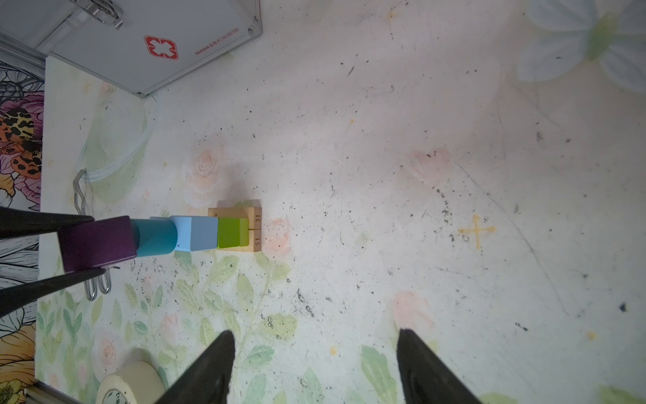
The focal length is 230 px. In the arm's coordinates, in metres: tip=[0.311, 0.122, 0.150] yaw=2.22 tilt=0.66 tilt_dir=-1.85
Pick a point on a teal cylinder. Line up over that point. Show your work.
Teal cylinder: at (155, 232)
Where the gripper would land: (374, 276)
Error right in the picture ≈ -0.159 m
Error up in the picture ≈ 0.042 m
Picture right, in the arm's axes = (cos(yaw), sin(yaw)) = (cos(2.22), sin(2.22)) = (-0.605, 0.797)
Picture up, in the arm's axes = (-sin(yaw), cos(yaw)) = (-0.797, -0.605)
Move = error right × picture right + error up × picture up = -0.159 × (-0.605, 0.797) + 0.042 × (-0.797, -0.605) = (0.063, -0.152) m
Goal = tip + move = (0.311, 0.122) + (0.063, -0.152) = (0.374, -0.030) m
Length of the move = √(0.063² + (-0.152)²) = 0.165 m
Already lined up (within 0.02 m)? 0.165 ≥ 0.02, so no
